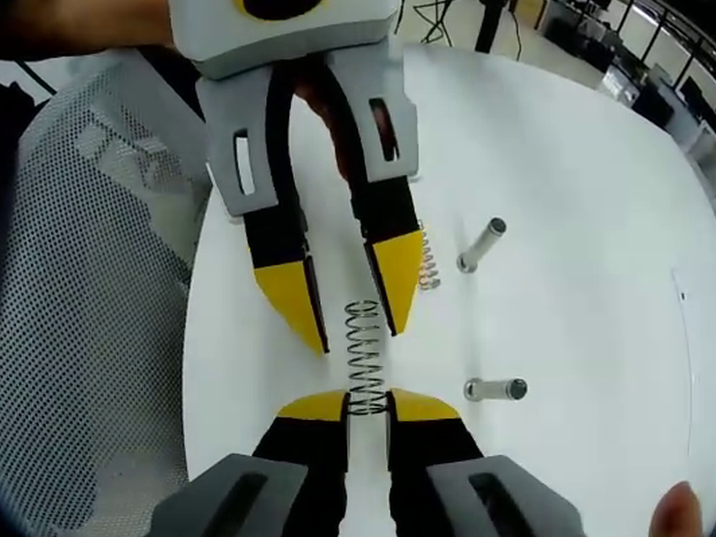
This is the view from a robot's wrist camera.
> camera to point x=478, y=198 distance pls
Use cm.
23.4 centimeters, roughly.
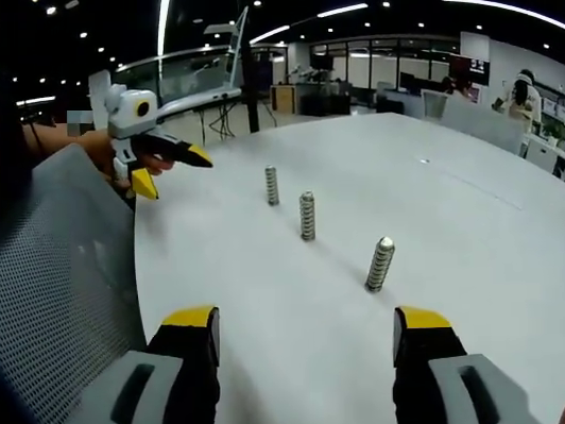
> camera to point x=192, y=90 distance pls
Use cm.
481.8 centimeters, roughly.
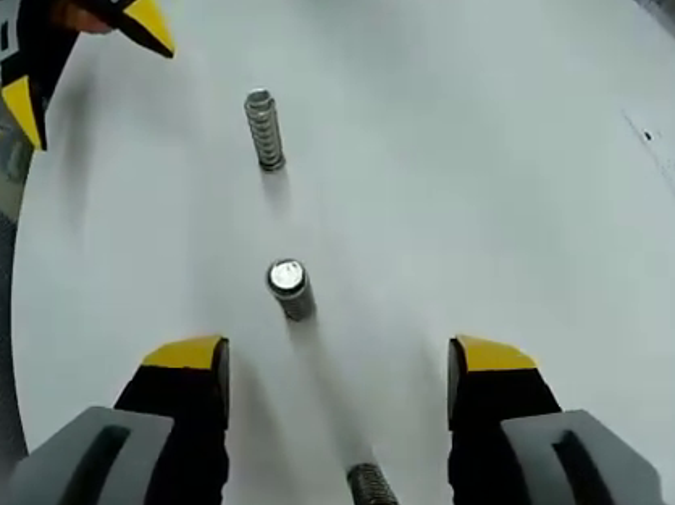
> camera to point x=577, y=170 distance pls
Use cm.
21.4 centimeters, roughly.
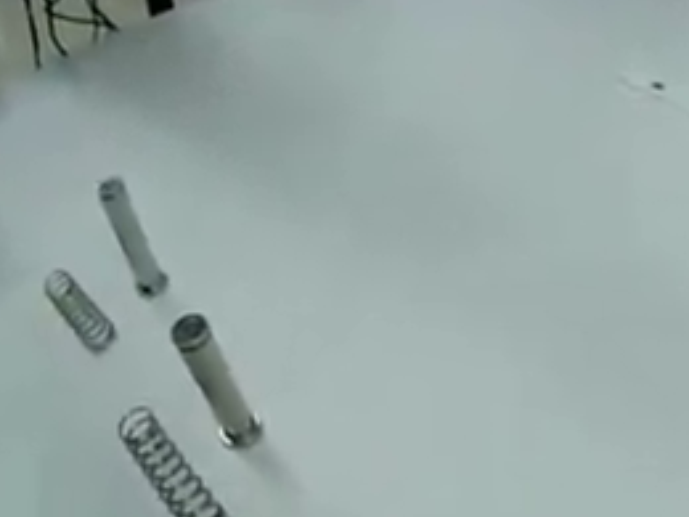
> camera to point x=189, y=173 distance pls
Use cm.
32.6 centimeters, roughly.
